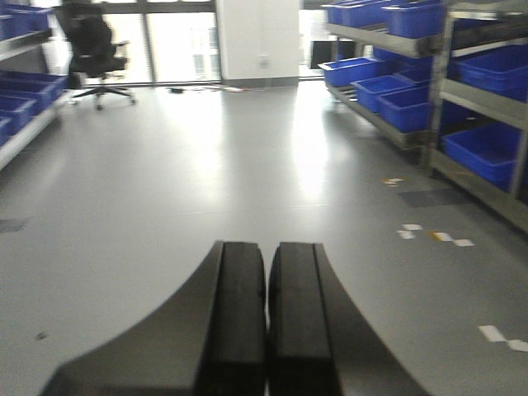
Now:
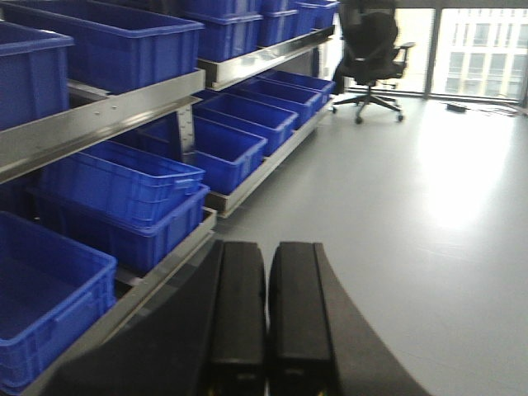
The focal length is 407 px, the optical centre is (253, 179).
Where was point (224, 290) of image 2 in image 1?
on the gripper
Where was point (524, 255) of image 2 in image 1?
[357, 209]
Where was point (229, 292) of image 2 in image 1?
on the gripper
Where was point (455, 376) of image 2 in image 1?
hidden
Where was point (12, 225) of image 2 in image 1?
out of view
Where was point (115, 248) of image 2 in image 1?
out of view
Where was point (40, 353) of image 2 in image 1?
out of view
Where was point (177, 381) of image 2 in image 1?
on the gripper
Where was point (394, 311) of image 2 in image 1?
hidden
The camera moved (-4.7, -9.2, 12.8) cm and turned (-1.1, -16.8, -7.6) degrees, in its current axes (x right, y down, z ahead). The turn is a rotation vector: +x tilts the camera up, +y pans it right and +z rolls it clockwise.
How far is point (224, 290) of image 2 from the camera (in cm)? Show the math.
Match in image 1: it moves with the camera, so can't triangulate
Depth by eye: about 9.6 cm
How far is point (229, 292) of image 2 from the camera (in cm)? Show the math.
Match in image 1: it moves with the camera, so can't triangulate
Depth by eye: about 9.6 cm
